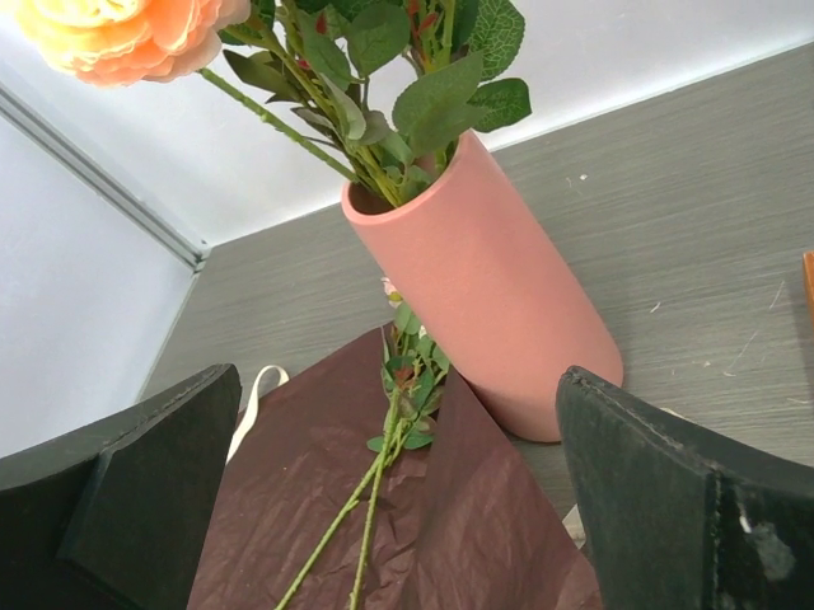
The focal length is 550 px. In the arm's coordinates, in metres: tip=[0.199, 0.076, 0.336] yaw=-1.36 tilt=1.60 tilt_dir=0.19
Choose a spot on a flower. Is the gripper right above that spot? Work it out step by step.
Flower: pixel (112, 41)
Going straight down, the gripper lands: below the picture
Error right in the picture ≈ -0.039 m
Error up in the picture ≈ 0.076 m
Picture right, in the arm's axes = (cos(yaw), sin(yaw)) = (cos(-1.36), sin(-1.36)) = (0.209, -0.978)
Picture up, in the arm's axes = (-sin(yaw), cos(yaw)) = (0.978, 0.209)
Move = error right * picture right + error up * picture up = -0.039 * (0.209, -0.978) + 0.076 * (0.978, 0.209) = (0.066, 0.054) m
New position = tip + move = (0.199, 0.076) + (0.066, 0.054) = (0.265, 0.130) m
Length of the move = sqrt(0.066^2 + 0.054^2) = 0.085 m
Lined up (within 0.02 m)? 0.085 >= 0.02, so no
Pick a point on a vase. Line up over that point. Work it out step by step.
Vase: pixel (464, 253)
Going straight down, the gripper lands: below the picture
Error right in the picture ≈ -0.012 m
Error up in the picture ≈ 0.148 m
Picture right, in the arm's axes = (cos(yaw), sin(yaw)) = (cos(-1.36), sin(-1.36)) = (0.209, -0.978)
Picture up, in the arm's axes = (-sin(yaw), cos(yaw)) = (0.978, 0.209)
Move = error right * picture right + error up * picture up = -0.012 * (0.209, -0.978) + 0.148 * (0.978, 0.209) = (0.142, 0.043) m
New position = tip + move = (0.199, 0.076) + (0.142, 0.043) = (0.341, 0.119) m
Length of the move = sqrt(0.142^2 + 0.043^2) = 0.148 m
Already lined up (within 0.02 m)? 0.148 >= 0.02, so no
